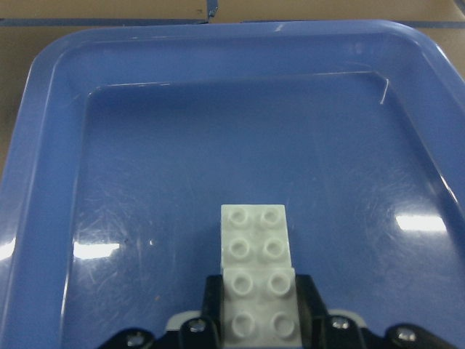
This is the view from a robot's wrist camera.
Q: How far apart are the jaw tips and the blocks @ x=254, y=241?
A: 28 mm
